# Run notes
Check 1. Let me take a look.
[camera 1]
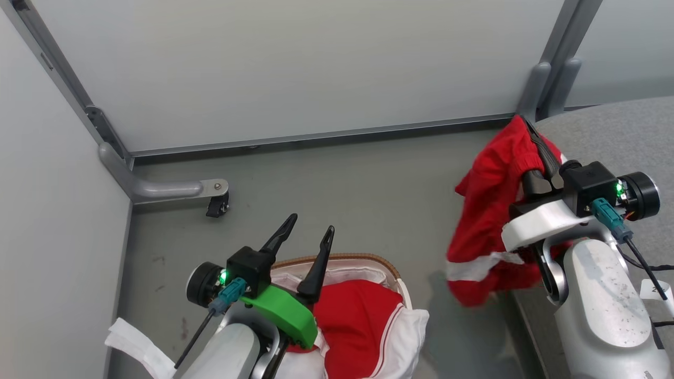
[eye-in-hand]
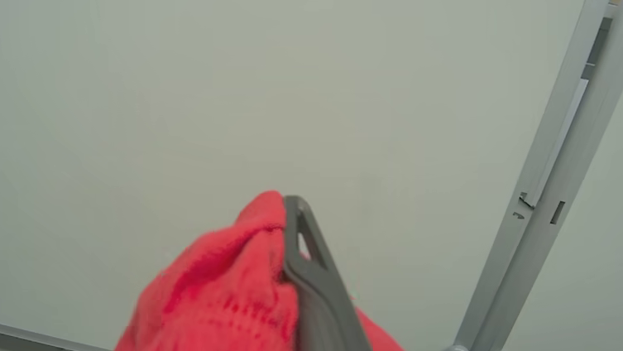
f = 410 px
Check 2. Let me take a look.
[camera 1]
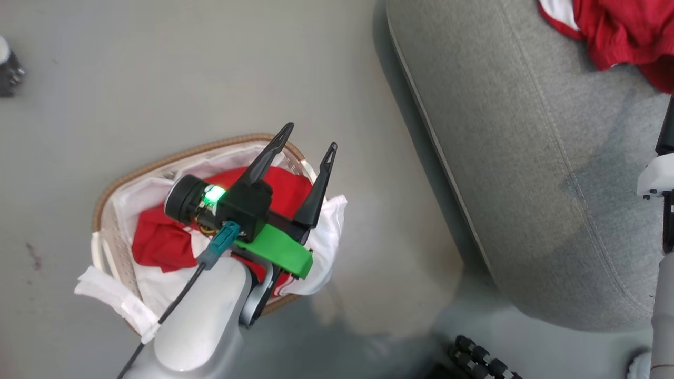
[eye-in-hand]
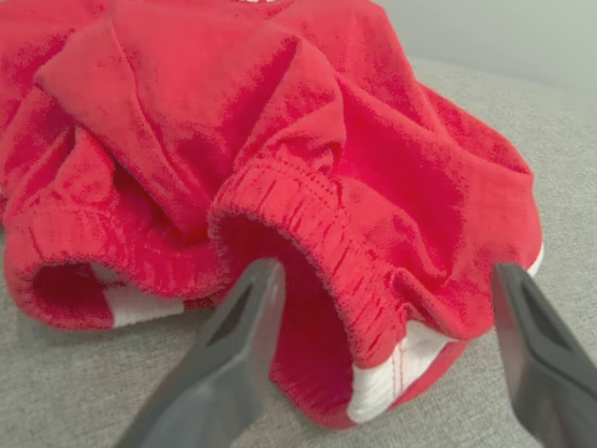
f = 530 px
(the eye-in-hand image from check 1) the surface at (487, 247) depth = 61.9 cm
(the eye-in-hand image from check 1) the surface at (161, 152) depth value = 56.8 cm
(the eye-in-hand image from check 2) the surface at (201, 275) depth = 14.3 cm
